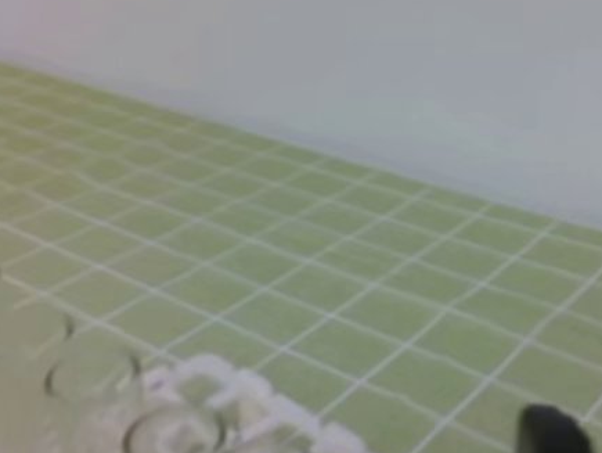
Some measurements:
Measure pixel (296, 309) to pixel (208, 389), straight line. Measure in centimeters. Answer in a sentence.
I get 8.4 cm.
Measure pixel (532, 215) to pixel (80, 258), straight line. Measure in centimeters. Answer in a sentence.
I get 30.0 cm.
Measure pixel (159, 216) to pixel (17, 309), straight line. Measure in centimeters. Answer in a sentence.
I get 13.4 cm.
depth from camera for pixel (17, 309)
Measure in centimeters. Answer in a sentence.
The camera is 46.5 cm from pixel (17, 309).
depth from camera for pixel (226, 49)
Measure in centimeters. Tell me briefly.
Approximately 72.1 cm.
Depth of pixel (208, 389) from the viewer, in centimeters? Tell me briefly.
Estimated at 39.4 cm.
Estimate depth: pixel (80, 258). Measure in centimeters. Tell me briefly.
Around 51.9 cm.
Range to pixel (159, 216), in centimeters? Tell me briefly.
57.4 cm.
